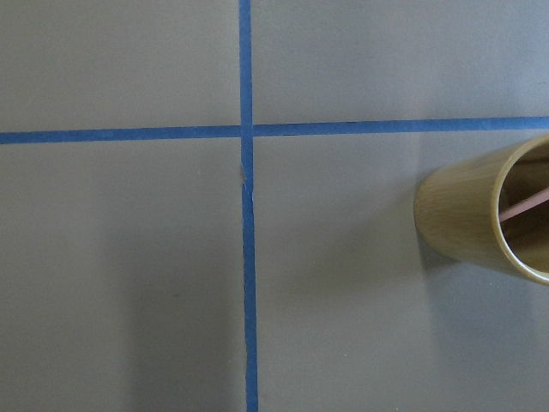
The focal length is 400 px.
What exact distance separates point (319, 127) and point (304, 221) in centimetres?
8.1

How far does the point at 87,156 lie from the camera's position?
342mm

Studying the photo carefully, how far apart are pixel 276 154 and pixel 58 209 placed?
194 millimetres

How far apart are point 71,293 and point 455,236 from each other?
31.0cm

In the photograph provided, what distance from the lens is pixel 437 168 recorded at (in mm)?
335

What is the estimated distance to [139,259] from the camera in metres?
0.341

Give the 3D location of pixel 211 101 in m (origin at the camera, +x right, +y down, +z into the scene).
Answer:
(-0.055, -0.088, 0.339)

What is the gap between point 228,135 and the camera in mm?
339

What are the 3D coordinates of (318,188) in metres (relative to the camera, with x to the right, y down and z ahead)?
(0.037, -0.014, 0.337)

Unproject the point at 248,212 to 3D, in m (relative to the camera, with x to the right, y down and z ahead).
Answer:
(-0.023, 0.007, 0.339)

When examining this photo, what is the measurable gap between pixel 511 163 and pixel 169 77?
26.7 cm

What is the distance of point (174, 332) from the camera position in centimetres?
34.0

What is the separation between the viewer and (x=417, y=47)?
33.6 cm

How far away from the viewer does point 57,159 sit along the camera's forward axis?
1.122 feet

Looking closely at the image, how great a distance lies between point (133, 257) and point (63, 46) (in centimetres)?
19.2

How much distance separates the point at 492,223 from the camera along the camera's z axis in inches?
8.23

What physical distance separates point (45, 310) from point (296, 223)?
229 millimetres

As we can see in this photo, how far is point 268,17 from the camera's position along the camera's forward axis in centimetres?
33.8
